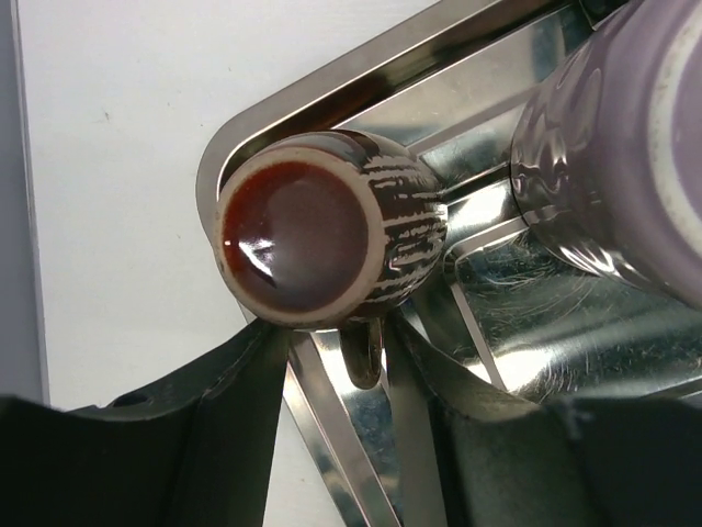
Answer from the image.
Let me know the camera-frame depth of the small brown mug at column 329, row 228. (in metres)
0.099
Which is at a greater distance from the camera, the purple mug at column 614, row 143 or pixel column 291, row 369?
pixel column 291, row 369
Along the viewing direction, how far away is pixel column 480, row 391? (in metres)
0.079
